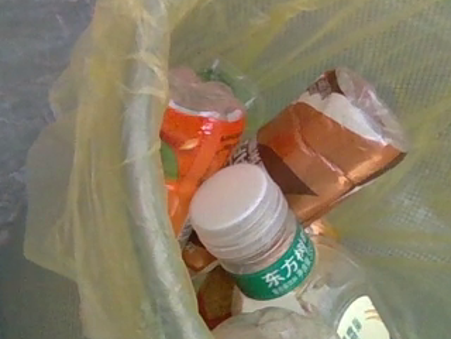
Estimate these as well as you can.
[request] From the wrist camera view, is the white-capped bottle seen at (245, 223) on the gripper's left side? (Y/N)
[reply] N
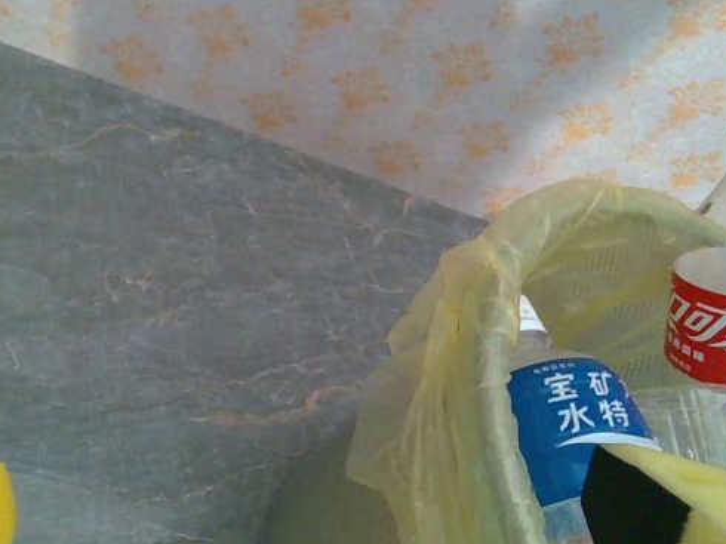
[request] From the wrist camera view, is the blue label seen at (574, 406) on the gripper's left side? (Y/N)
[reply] N
